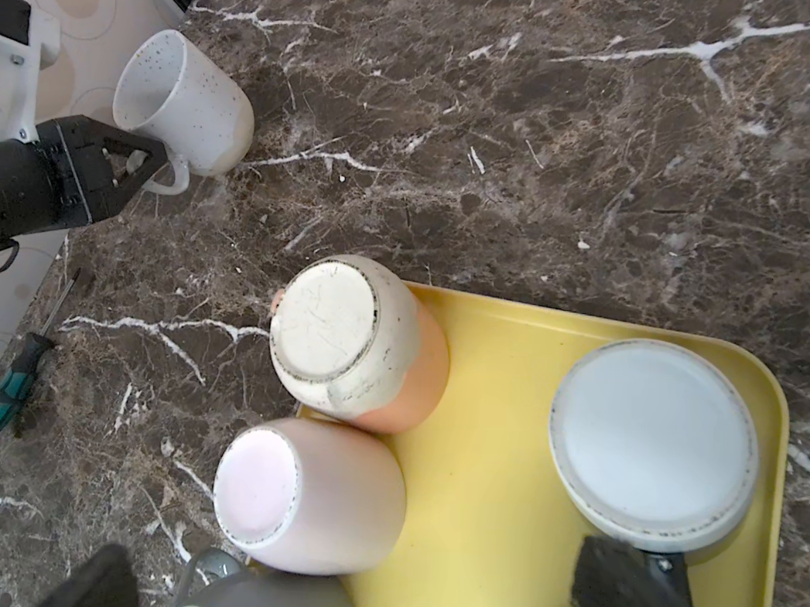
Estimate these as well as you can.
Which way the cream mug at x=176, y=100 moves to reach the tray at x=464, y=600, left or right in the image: right.
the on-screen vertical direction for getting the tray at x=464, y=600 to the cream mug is up
